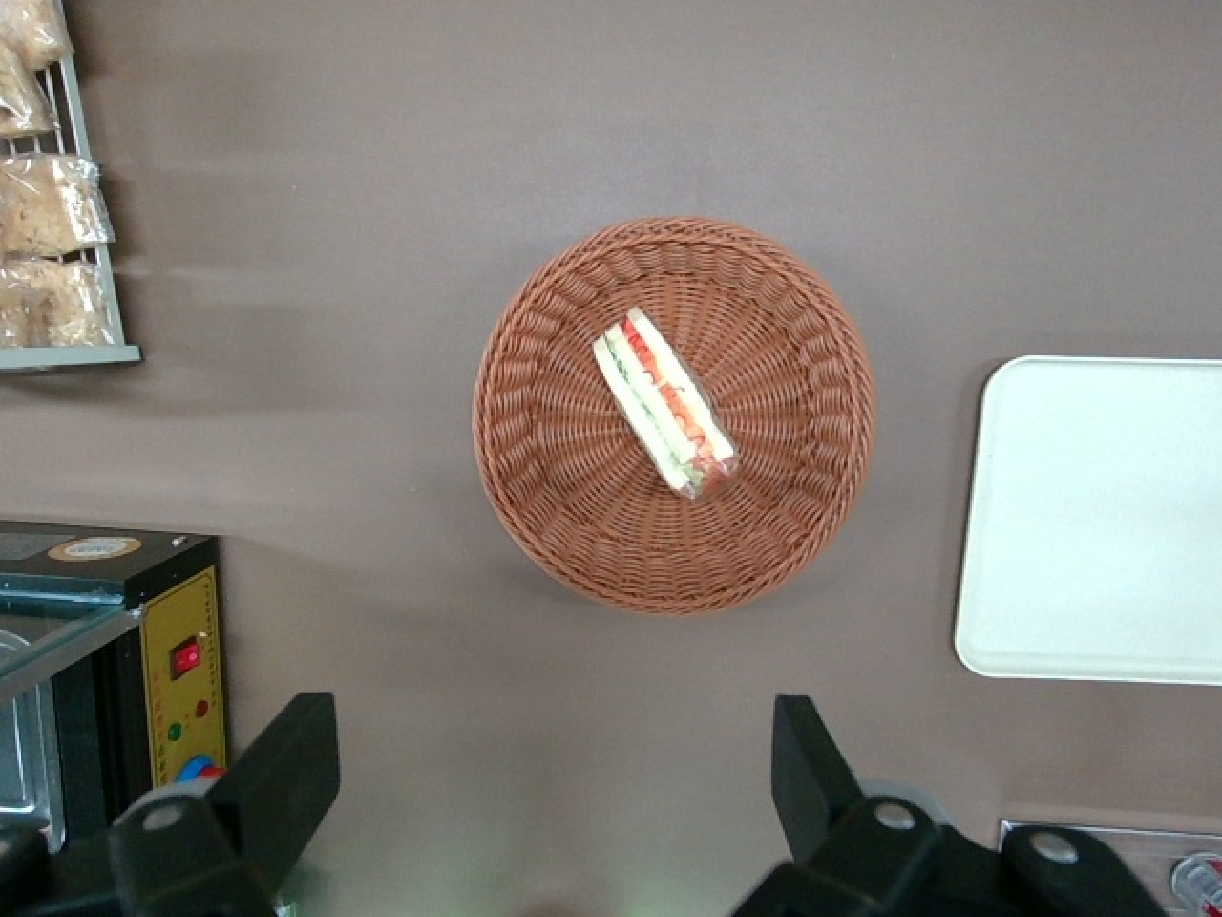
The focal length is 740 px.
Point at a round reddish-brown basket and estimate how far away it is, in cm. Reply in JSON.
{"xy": [554, 480], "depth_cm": 59.7}
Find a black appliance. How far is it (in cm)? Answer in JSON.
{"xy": [96, 652], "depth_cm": 51.6}
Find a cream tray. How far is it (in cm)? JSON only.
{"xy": [1108, 516], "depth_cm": 59.1}
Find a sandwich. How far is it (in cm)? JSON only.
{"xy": [665, 405], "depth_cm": 49.7}
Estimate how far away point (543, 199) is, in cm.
57.0
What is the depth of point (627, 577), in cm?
58.4
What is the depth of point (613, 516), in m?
0.602
